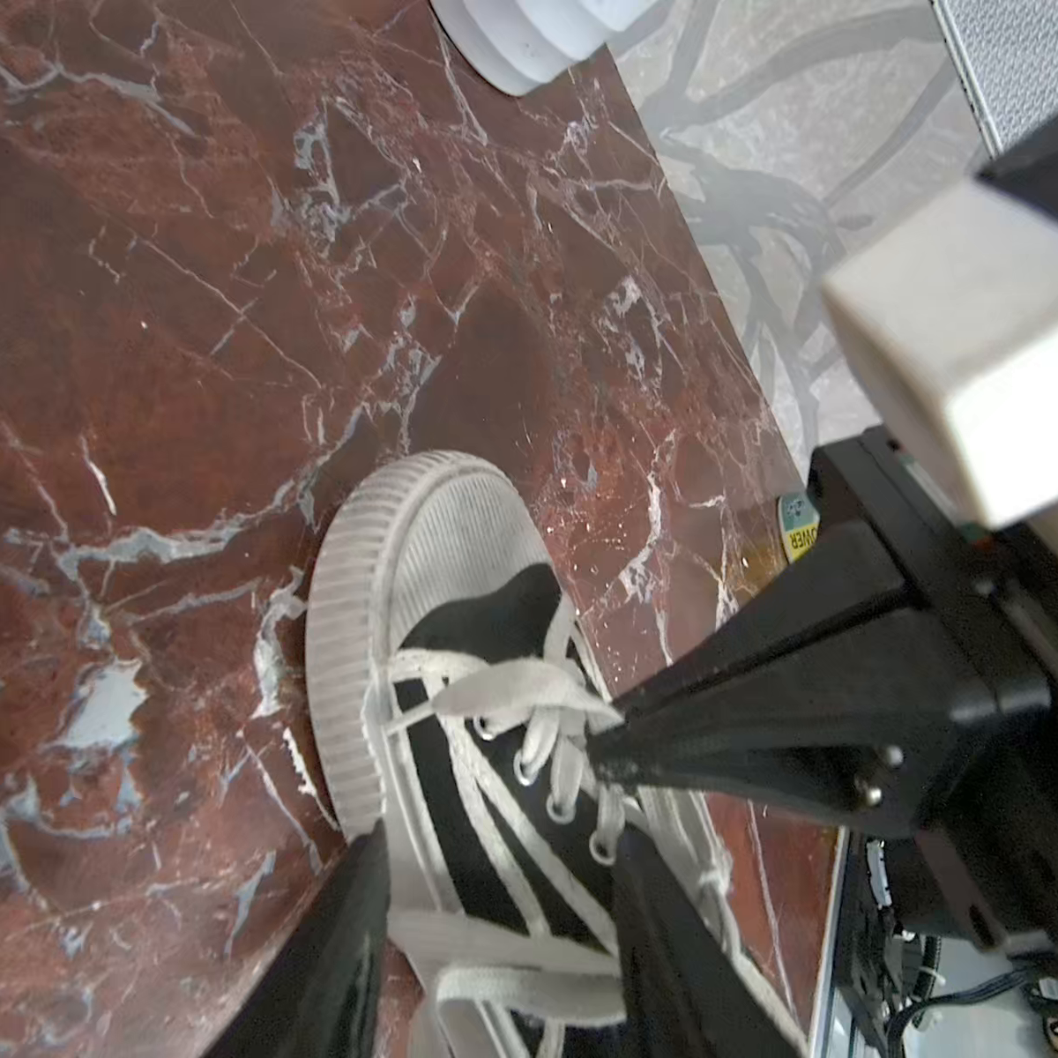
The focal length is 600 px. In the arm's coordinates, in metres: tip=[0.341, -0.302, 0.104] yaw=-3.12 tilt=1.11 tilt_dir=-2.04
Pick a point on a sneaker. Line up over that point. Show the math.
Sneaker: at (460, 699)
Going straight down, the gripper lands at: (249, 858)
Offset right in the picture ≈ 0.021 m
Offset up in the picture ≈ 0.033 m
Picture right, in the arm's axes = (cos(yaw), sin(yaw)) = (cos(-3.12), sin(-3.12)) = (-1.000, -0.022)
Picture up, in the arm's axes = (-sin(yaw), cos(yaw)) = (0.022, -1.000)
Move = offset right · picture right + offset up · picture up = 0.021 · (-1.000, -0.022) + 0.033 · (0.022, -1.000) = (-0.020, -0.033) m
Goal = tip + move = (0.341, -0.302) + (-0.020, -0.033) = (0.321, -0.335) m
Distance to move = √((-0.020)² + (-0.033)²) = 0.039 m
Lined up to begin with (within 0.02 m)? 0.039 ≥ 0.02, so no
